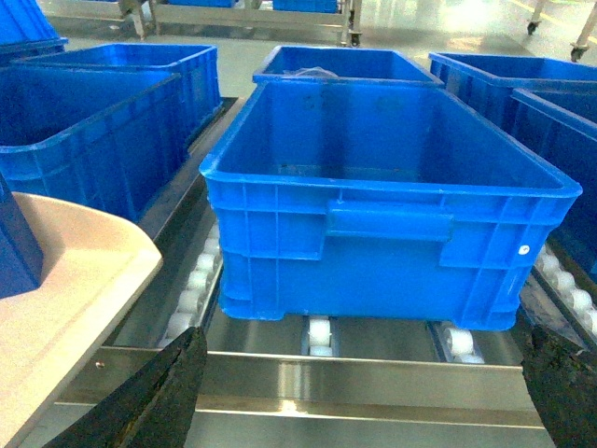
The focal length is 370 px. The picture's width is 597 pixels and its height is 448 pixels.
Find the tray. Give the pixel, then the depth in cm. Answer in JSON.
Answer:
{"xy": [65, 280], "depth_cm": 27.5}

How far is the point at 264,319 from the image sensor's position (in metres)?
0.404

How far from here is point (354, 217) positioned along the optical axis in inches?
11.96

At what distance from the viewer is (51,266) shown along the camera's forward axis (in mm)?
285

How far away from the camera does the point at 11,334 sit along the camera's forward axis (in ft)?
0.782

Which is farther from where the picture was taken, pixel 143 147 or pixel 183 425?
pixel 143 147

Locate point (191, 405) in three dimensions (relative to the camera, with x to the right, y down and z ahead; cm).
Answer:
(-3.0, 4.5, 9.6)

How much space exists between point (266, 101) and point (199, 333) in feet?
1.987

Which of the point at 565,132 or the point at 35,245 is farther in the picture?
the point at 565,132

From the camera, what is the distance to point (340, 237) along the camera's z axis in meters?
0.339

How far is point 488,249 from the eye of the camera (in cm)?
33.6

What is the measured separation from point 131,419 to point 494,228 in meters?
0.325

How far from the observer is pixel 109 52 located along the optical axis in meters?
0.980

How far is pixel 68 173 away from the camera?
15.61 inches

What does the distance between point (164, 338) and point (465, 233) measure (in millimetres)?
313

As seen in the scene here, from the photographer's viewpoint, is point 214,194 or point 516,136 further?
point 516,136

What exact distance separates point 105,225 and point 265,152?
0.399 metres

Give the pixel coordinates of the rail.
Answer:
(374, 374)

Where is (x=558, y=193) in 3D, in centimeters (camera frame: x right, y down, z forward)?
(21.4, -3.3, 31.4)
